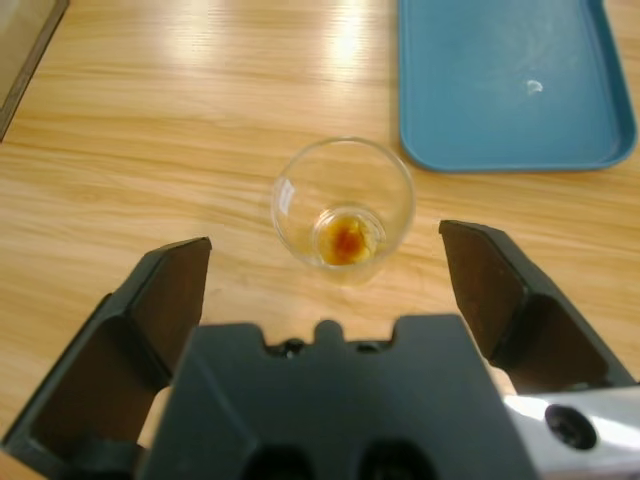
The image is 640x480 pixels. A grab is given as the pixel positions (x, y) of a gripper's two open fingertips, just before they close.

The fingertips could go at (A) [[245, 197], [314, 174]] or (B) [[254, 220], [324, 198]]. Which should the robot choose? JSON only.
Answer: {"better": "B", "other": "slips"}

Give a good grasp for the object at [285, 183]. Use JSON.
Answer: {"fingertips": [[268, 236], [312, 223]]}

